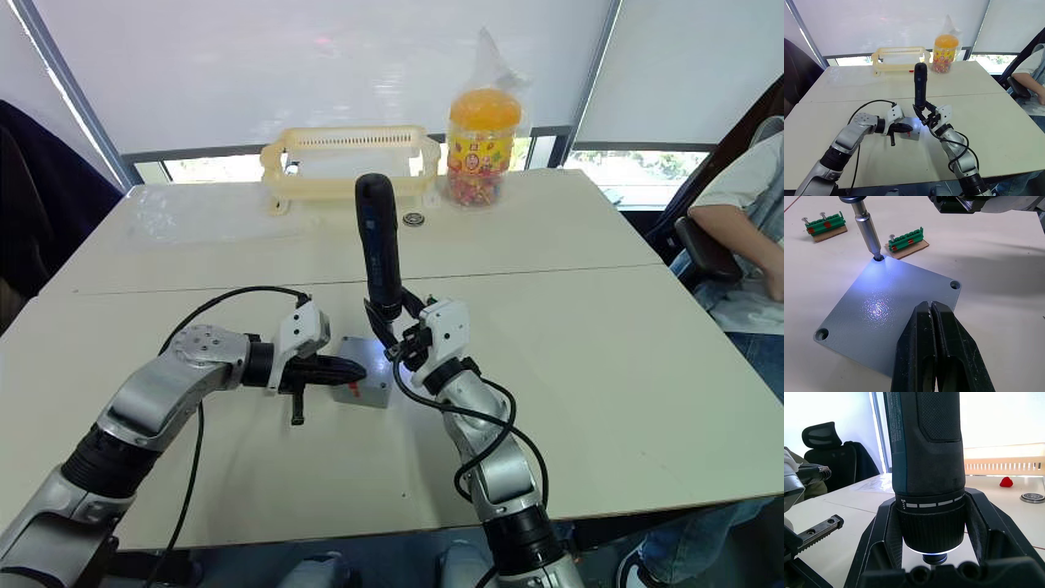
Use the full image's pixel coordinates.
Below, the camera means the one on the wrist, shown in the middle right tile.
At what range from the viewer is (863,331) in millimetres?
96

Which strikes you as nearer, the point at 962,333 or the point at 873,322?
the point at 962,333

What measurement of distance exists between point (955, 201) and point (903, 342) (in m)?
0.084

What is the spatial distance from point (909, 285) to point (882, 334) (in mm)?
38

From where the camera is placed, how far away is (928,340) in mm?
64

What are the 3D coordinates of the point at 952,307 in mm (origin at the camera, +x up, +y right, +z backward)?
(-10, 26, -110)

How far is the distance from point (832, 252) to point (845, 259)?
0.022 metres

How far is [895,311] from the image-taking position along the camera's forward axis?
0.104 m

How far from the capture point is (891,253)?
0.205m

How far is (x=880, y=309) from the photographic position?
10.4cm

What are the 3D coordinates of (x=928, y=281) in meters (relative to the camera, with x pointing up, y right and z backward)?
(0.009, 0.010, -0.118)

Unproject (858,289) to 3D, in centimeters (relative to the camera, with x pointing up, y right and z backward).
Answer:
(0.3, -3.9, -11.0)

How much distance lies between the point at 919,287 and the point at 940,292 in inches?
0.62

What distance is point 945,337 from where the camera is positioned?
65 mm

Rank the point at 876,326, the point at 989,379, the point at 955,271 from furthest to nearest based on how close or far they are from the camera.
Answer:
the point at 955,271 > the point at 876,326 > the point at 989,379

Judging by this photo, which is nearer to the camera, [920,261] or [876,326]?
[876,326]

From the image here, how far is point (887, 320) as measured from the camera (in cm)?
10.0

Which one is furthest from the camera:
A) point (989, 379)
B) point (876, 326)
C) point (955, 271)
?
point (955, 271)

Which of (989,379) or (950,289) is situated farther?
(950,289)

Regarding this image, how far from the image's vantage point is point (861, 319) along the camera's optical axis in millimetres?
99

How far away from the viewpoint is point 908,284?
11.5 centimetres

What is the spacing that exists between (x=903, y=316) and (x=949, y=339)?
1.73 inches
